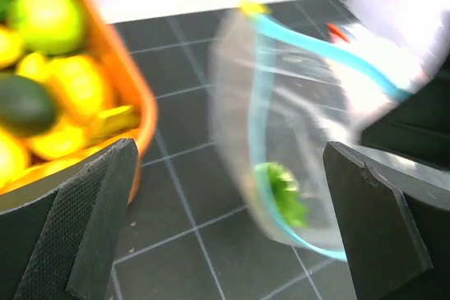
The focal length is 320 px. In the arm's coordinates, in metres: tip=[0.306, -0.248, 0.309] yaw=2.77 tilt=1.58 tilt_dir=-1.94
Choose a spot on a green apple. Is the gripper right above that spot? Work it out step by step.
Green apple: pixel (48, 18)
Going straight down, the gripper lands at: (179, 286)
Gap right in the image ≈ -0.196 m
Gap up in the image ≈ 0.254 m
Image right, in the arm's axes = (cos(yaw), sin(yaw)) = (cos(2.77), sin(2.77)) = (-0.932, 0.363)
Image up, in the arm's axes = (-sin(yaw), cos(yaw)) = (-0.363, -0.932)
Move = gap right * image right + gap up * image up = -0.196 * (-0.932, 0.363) + 0.254 * (-0.363, -0.932) = (0.090, -0.308) m
Target = tip + move = (0.306, -0.248) + (0.090, -0.308) = (0.396, -0.556) m
Distance to move = sqrt(0.090^2 + (-0.308)^2) = 0.321 m
Lined up (within 0.02 m)? 0.321 >= 0.02, so no
